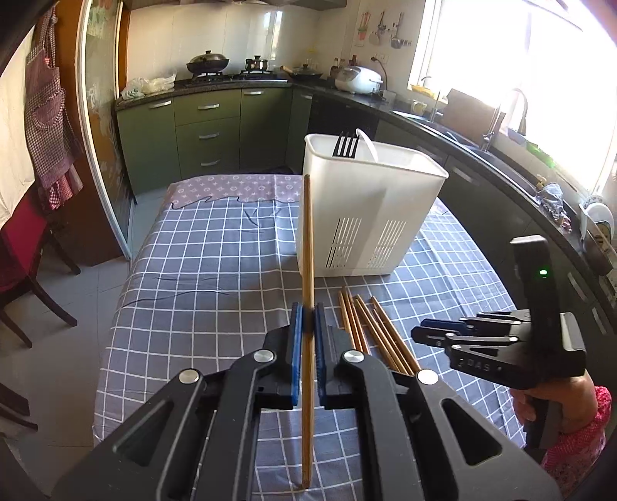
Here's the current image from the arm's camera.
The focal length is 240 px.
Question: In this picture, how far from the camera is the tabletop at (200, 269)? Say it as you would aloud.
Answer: two hundred seventy-seven millimetres

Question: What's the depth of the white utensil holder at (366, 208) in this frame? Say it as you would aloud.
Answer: two hundred eighteen millimetres

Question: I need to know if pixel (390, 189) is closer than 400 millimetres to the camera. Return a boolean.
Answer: true

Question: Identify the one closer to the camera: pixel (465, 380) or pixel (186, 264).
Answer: pixel (465, 380)

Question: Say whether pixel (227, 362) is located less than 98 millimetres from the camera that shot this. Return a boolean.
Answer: false

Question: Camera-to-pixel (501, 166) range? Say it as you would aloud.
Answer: eight hundred eight millimetres

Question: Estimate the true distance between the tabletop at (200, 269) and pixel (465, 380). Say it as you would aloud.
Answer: three hundred fifty-four millimetres

